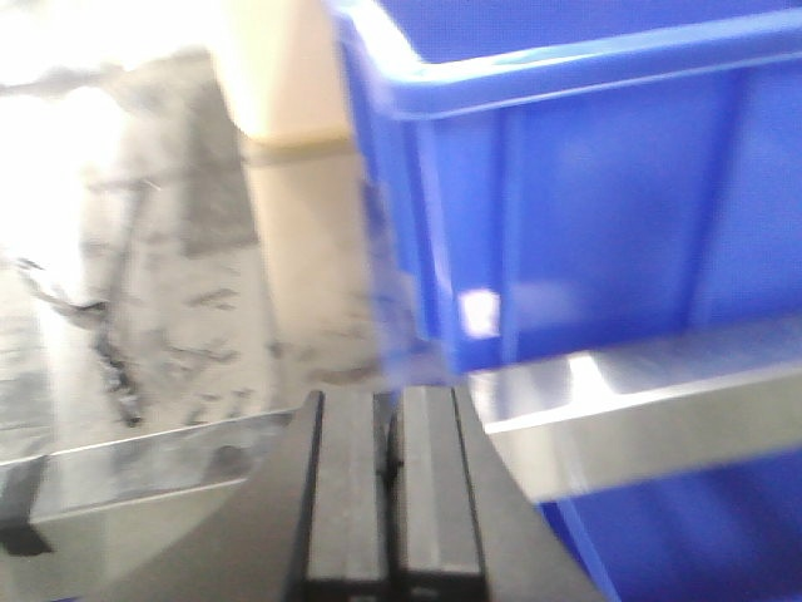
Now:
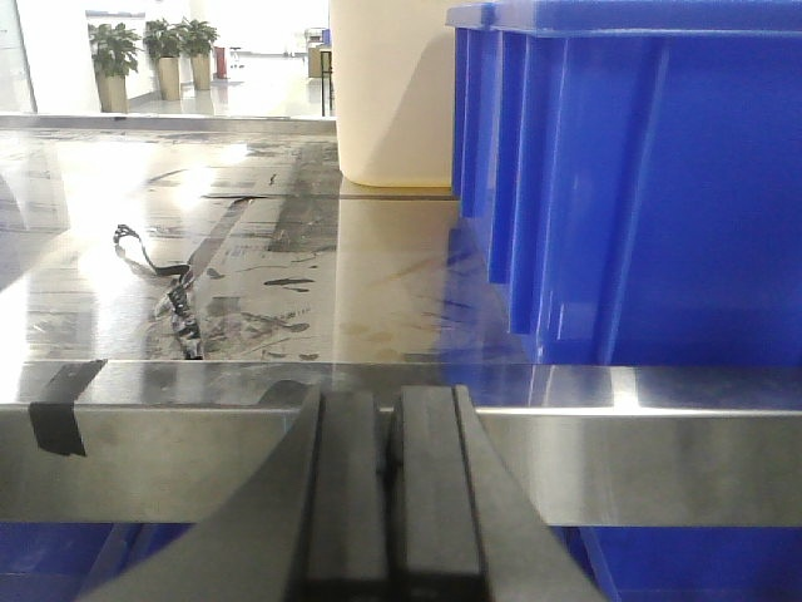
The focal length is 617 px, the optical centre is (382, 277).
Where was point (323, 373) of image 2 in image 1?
[257, 429]
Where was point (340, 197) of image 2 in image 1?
[242, 165]
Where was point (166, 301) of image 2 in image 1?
[91, 349]
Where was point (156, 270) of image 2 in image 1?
[74, 307]
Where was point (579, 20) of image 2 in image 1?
[432, 99]
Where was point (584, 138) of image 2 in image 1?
[457, 187]
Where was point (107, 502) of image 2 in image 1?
[86, 580]
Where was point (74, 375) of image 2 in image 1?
[23, 479]
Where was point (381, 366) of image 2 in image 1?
hidden
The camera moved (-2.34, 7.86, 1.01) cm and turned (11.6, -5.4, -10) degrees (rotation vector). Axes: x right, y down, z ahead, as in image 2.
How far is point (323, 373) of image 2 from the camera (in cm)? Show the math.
Same point in image 1: (257, 429)
Lens distortion: small
With the camera's turn undone = (257, 429) rotated by (-11.6, 5.4, 10) degrees = (273, 545)
Disparity in y = 545 - 373 = 172 px
Pixels from centre = 545 - 277 = 268 px
Depth = (focal length * move down - pixels from centre * move ahead) / disparity = (617 * 7.86 - 268 * 1.01) / 172 = (4849.62 - 270.68) / 172 = 4578.94 / 172 = 26.6 cm
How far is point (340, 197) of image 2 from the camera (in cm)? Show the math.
Same point in image 1: (242, 165)
Lens distortion: small
With the camera's turn undone = (242, 165) rotated by (-11.6, 5.4, 10) degrees = (314, 275)
Disparity in y = 275 - 197 = 78 px
Pixels from centre = 275 - 277 = -2 px
Depth = (focal length * move down - pixels from centre * move ahead) / disparity = (617 * 7.86 - (-2) * 1.01) / 78 = (4849.62 - (-2.02)) / 78 = 4851.64 / 78 = 62.2 cm
